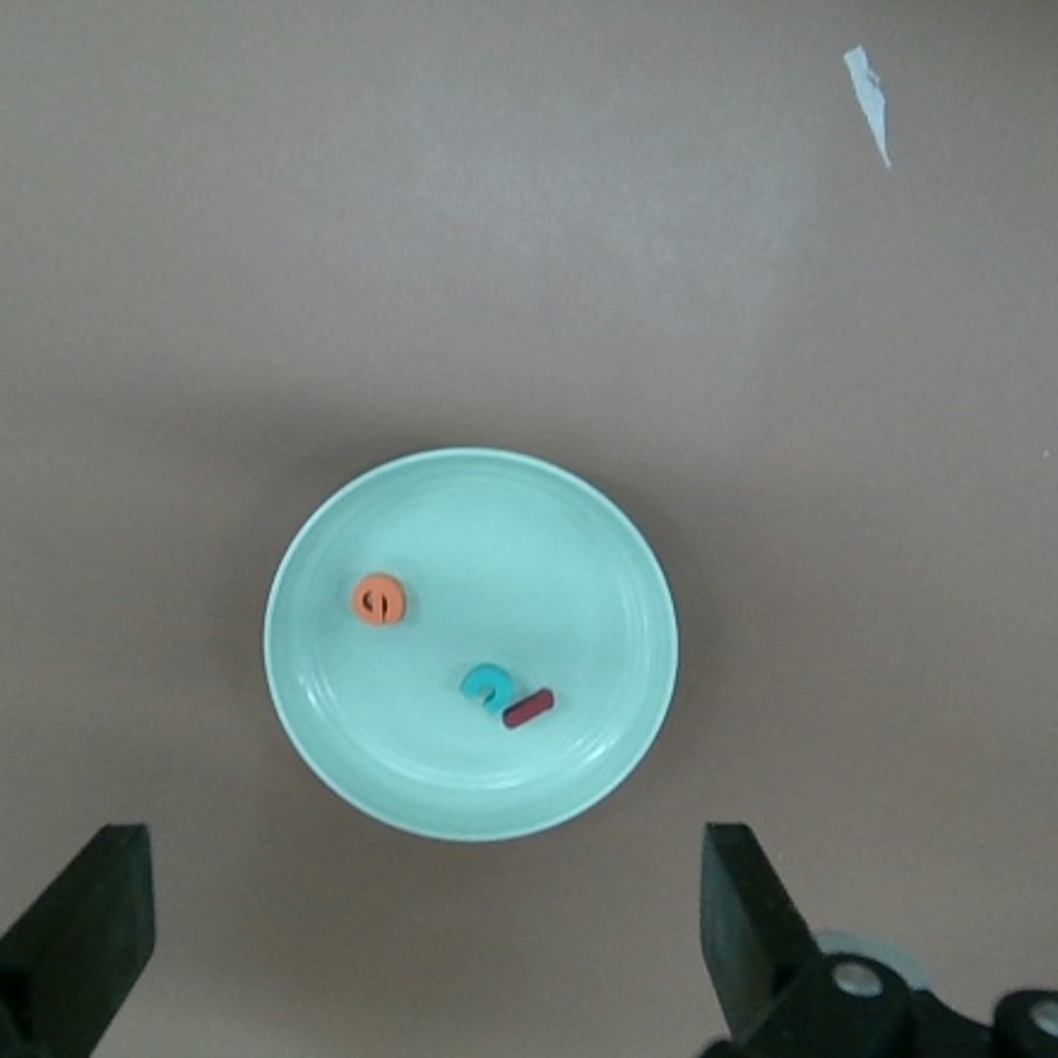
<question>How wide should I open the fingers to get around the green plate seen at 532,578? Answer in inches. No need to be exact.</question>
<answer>Around 8 inches, I'd say.</answer>
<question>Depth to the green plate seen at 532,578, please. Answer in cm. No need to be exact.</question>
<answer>Roughly 46 centimeters.</answer>
